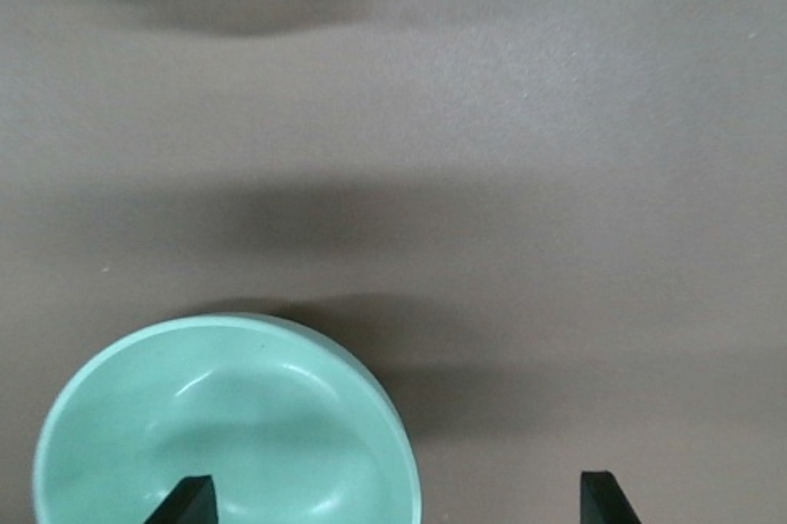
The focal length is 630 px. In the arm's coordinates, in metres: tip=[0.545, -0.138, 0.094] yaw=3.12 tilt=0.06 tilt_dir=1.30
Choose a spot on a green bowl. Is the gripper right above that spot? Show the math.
Green bowl: at (254, 401)
Where the gripper would land: (414, 364)
Offset right in the image: about -0.065 m
Offset up in the image: about -0.013 m
Image right, in the arm's axes = (cos(yaw), sin(yaw)) = (cos(3.12), sin(3.12)) = (-1.000, 0.022)
Image up, in the arm's axes = (-sin(yaw), cos(yaw)) = (-0.022, -1.000)
Move = offset right * image right + offset up * image up = -0.065 * (-1.000, 0.022) + (-0.013) * (-0.022, -1.000) = (0.065, 0.012) m
Goal = tip + move = (0.545, -0.138) + (0.065, 0.012) = (0.610, -0.126) m
Distance to move = sqrt(0.065^2 + 0.012^2) = 0.066 m
Lined up (within 0.02 m)? 0.066 >= 0.02, so no
